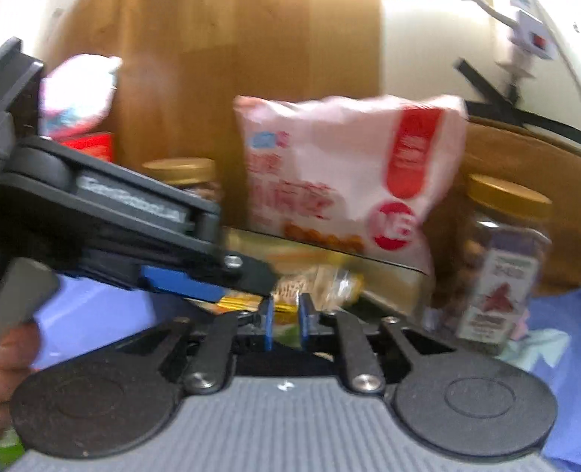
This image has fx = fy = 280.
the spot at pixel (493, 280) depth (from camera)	0.199 m
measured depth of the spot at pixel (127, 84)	0.350 m
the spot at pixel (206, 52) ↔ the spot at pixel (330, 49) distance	0.163 m
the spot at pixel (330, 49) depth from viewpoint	0.264 m
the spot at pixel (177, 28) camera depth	0.293 m
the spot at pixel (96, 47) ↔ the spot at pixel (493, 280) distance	0.685 m
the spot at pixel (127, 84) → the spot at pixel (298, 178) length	0.350 m
